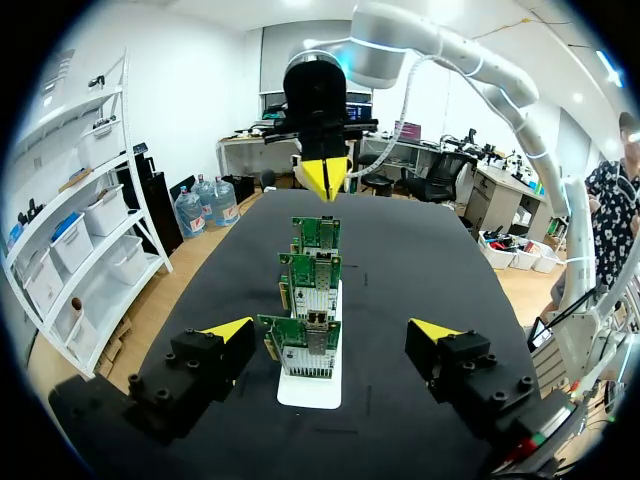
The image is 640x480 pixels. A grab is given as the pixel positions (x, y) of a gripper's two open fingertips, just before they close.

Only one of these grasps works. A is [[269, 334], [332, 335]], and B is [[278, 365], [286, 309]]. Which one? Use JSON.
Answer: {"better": "B", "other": "too_narrow"}

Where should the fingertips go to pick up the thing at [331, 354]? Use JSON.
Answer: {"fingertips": [[256, 326], [346, 345]]}

